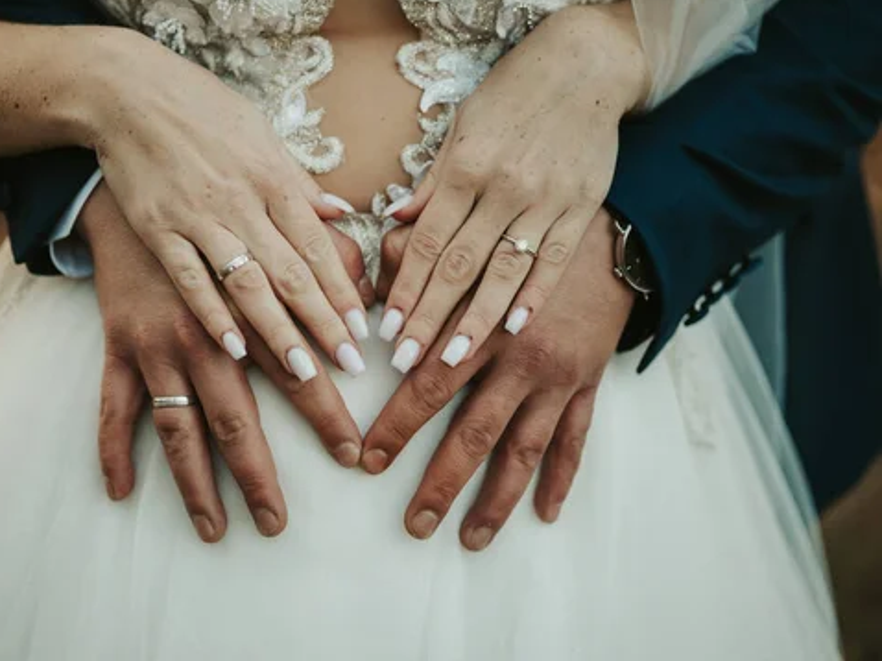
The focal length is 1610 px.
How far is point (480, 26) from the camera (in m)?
0.76
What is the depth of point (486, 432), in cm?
70.2
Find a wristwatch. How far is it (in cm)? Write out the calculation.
Pixel: (631, 259)
Opposite edges: (617, 216), (644, 298)
Size in pixels = sqrt((644 - 617)^2 + (298 - 216)^2) = 86 px
Actual size: about 3.9 cm
Depth = focal length * actual size / size in pixels = 1610 * 3.9 / 86 = 73.0 cm
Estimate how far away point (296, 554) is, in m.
0.69
